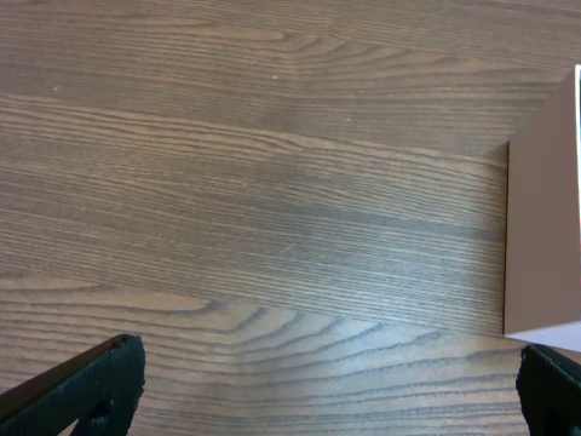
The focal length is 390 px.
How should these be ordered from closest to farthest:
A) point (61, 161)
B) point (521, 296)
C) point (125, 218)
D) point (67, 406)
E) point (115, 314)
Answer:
point (67, 406)
point (521, 296)
point (115, 314)
point (125, 218)
point (61, 161)

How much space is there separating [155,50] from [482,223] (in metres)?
0.36

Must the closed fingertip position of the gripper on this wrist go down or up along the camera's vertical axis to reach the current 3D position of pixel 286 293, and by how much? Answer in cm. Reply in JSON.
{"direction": "down", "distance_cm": 2.6}

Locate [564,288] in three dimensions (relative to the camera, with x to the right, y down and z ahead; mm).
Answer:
(169, 44, 225)

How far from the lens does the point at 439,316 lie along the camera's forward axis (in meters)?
0.30

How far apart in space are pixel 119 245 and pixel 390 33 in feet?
1.11

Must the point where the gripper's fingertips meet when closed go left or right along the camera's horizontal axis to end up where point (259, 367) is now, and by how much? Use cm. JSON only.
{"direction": "left", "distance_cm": 3.1}

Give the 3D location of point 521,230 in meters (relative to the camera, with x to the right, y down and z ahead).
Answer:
(0.184, 0.010, 0.296)

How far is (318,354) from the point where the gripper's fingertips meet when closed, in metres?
0.21

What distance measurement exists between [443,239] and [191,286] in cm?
21.1

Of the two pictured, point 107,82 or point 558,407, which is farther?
point 107,82

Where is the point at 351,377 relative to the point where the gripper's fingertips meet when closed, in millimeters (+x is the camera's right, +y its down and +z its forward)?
(37, 85, 195)

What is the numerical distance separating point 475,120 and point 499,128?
2.5 centimetres

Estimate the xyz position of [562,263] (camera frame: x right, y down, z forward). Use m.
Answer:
(0.172, 0.029, 0.232)

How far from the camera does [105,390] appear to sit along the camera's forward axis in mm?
84

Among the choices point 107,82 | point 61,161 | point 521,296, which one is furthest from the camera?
point 107,82

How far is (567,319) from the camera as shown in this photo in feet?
0.71

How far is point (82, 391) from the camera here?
0.08 meters

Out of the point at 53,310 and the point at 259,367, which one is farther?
the point at 53,310

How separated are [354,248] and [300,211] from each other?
0.183 ft

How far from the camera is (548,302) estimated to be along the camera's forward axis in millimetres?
239

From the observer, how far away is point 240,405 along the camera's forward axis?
286 mm

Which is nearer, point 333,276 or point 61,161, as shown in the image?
point 333,276

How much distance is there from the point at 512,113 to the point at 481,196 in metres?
0.10

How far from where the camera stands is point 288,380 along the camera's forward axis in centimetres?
29.1

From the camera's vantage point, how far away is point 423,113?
37.2cm

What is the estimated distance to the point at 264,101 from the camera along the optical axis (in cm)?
38.3
